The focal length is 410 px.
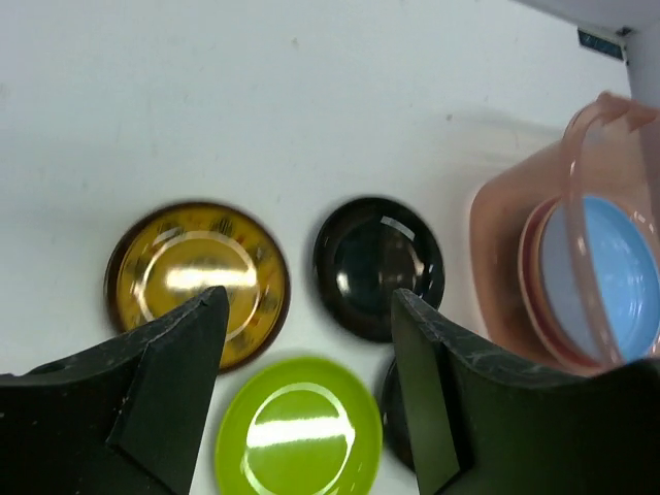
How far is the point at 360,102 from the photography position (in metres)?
0.453

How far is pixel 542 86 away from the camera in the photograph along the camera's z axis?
58.2 centimetres

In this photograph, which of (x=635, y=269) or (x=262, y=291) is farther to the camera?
(x=635, y=269)

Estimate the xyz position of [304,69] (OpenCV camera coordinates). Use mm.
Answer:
(-19, -196, 434)

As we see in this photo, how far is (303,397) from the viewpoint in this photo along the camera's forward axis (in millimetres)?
365

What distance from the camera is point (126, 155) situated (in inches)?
13.76

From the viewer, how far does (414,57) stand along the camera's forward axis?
49.6 centimetres

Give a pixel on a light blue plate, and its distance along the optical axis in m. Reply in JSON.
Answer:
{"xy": [608, 278], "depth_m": 0.487}

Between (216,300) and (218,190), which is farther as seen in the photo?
(218,190)

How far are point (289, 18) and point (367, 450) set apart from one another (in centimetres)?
45.0

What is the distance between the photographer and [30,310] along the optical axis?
11.93 inches

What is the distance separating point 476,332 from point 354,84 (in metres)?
0.313

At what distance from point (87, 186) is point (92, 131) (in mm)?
49

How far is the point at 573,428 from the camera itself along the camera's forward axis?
0.146ft

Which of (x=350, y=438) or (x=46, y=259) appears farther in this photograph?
(x=350, y=438)

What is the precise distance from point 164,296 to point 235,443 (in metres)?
0.136

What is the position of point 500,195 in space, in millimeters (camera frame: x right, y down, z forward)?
(226, -71, 510)

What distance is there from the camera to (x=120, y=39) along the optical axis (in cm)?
36.5
